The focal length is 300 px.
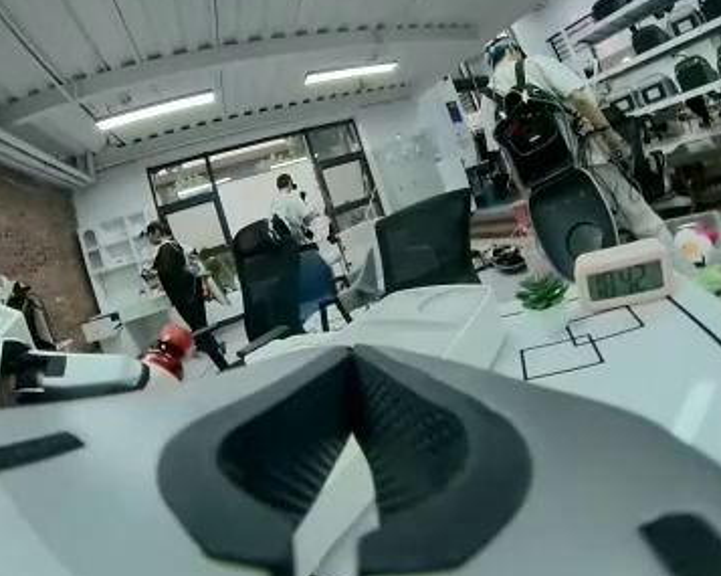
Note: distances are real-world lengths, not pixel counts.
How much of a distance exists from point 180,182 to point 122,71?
185.4 cm

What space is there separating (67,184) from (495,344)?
480.7 centimetres

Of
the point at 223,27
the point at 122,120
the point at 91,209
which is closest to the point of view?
the point at 223,27

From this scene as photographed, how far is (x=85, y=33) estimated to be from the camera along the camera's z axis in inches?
47.12

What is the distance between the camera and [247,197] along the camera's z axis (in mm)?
3797

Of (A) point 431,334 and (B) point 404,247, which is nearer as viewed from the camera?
(A) point 431,334

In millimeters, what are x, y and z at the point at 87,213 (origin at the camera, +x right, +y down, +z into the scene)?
(-3618, -743, 3157)

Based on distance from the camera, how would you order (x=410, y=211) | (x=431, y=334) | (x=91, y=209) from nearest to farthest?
(x=431, y=334)
(x=410, y=211)
(x=91, y=209)

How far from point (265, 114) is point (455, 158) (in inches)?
116.71

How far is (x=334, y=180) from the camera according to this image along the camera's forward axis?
13.465 ft

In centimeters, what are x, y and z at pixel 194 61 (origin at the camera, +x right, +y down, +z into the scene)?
(-149.2, -189.2, 196.4)

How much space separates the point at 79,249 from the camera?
123.56 inches

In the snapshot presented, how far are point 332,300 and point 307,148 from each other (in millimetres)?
3162

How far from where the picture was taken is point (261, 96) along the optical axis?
3.218 meters

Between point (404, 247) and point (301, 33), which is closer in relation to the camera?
point (404, 247)

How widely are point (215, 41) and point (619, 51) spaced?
12.181ft

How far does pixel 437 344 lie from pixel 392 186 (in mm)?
4114

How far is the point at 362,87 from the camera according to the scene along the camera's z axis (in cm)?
380.6

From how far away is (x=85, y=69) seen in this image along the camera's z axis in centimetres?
155.4

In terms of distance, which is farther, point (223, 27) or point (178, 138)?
point (178, 138)

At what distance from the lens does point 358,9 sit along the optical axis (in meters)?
2.051

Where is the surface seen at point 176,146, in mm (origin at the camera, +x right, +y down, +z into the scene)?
(-2496, -1759, 3383)

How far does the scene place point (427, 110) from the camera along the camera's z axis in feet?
13.484
